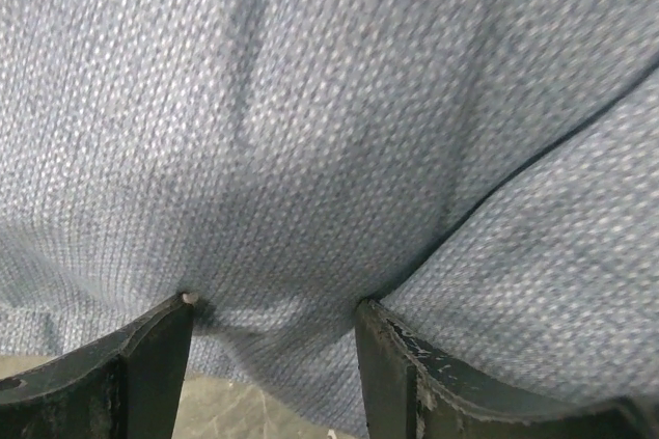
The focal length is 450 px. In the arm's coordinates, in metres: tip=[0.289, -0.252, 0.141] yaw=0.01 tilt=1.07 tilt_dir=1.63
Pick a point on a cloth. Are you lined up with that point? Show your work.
Cloth: at (286, 157)
Where the gripper would land if it went straight down: (272, 303)
Offset right in the image ≈ 0.008 m
Offset up in the image ≈ 0.036 m
Image right, in the arm's axes = (cos(yaw), sin(yaw)) = (cos(0.01), sin(0.01)) = (1.000, 0.010)
Image up, in the arm's axes = (-sin(yaw), cos(yaw)) = (-0.010, 1.000)
Move = offset right × image right + offset up × image up = 0.008 × (1.000, 0.010) + 0.036 × (-0.010, 1.000) = (0.008, 0.036) m
New position = tip + move = (0.289, -0.252) + (0.008, 0.036) = (0.297, -0.216) m
Distance to move = √(0.008² + 0.036²) = 0.037 m
Lined up (within 0.02 m)? 0.037 ≥ 0.02, so no
